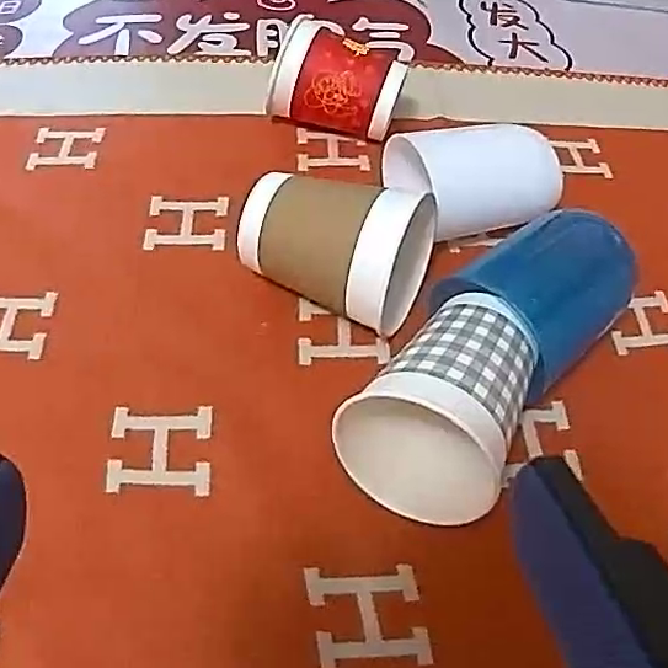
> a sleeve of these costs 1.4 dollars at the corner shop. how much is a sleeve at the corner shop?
1.4 dollars
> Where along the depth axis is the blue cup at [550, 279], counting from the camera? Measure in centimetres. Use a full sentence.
The blue cup at [550, 279] has a depth from the camera of 33.7 centimetres.
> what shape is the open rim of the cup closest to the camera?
round
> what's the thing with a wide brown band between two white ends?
it's a cup lying on its side.
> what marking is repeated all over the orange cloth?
it has pale letter h shapes all over it.
